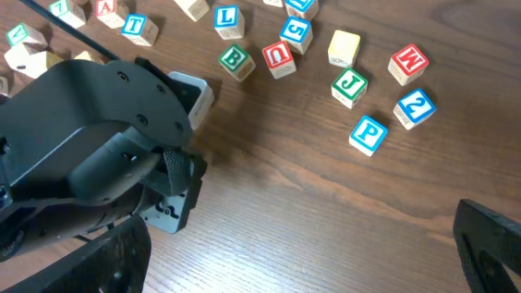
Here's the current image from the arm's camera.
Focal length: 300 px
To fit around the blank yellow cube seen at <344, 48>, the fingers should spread 3.3 centimeters.
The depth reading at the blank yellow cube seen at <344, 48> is 34.5 centimeters.
